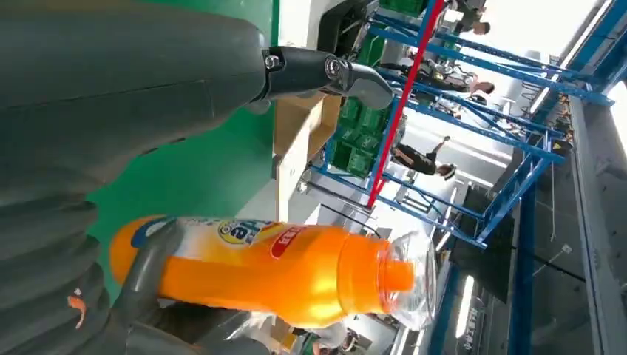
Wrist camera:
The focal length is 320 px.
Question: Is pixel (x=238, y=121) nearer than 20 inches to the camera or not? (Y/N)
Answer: N

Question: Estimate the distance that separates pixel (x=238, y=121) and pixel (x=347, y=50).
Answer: Approx. 17.3 inches

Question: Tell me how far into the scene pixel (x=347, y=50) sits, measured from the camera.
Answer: Approx. 37.7 inches

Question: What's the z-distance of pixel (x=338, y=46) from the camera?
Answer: Approx. 36.5 inches

